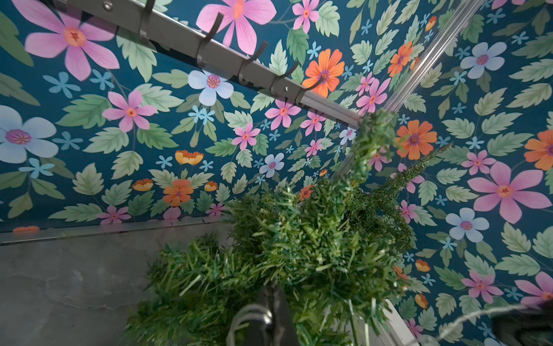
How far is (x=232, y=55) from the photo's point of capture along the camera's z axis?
0.345 metres

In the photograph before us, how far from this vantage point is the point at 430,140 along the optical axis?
66.8cm

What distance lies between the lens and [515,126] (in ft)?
1.750

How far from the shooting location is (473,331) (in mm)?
579

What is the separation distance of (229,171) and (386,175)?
1.853 ft

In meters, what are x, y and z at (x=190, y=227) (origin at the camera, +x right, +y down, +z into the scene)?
(-0.229, 0.136, 0.553)

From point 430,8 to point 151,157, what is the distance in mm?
749

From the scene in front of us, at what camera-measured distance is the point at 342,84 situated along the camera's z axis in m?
0.564

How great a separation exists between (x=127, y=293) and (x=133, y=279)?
26 mm

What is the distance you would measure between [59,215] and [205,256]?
0.430 metres

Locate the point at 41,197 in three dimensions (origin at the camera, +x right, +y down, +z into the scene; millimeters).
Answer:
(-422, 40, 368)

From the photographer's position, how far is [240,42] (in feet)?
1.231

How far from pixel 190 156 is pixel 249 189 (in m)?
0.227

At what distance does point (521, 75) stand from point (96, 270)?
1.032 metres

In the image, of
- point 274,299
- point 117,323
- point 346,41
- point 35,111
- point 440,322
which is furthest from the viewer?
point 440,322

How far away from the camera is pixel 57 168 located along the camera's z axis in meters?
0.355

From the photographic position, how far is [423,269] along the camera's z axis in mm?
668

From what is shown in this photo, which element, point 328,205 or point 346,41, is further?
point 346,41

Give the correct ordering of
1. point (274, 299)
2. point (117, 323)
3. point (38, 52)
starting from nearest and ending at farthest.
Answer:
1. point (274, 299)
2. point (38, 52)
3. point (117, 323)

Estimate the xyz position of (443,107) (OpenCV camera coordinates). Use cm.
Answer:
(51.1, -18.9, 64.7)

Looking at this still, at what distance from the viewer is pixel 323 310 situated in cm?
16.2

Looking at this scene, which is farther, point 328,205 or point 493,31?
point 493,31

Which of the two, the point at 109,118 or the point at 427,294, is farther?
the point at 427,294
